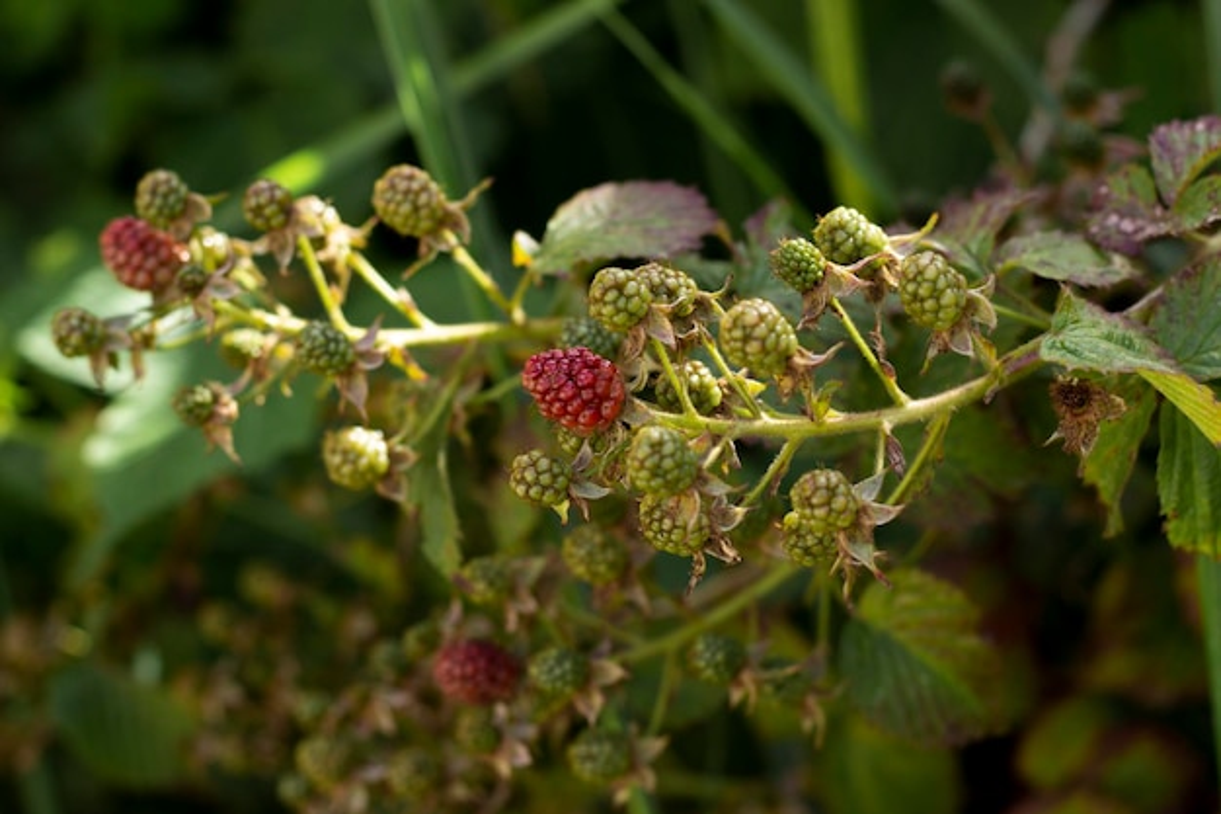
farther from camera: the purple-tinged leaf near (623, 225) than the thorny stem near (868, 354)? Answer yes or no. yes
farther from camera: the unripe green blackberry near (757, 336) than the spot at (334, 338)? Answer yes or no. no
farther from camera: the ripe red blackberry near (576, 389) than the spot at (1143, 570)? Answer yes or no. no
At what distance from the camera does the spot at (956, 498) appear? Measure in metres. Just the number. 0.423
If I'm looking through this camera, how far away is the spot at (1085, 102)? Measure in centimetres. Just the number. 51.7
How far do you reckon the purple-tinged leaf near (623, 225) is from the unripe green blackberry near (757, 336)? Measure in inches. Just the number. 3.5
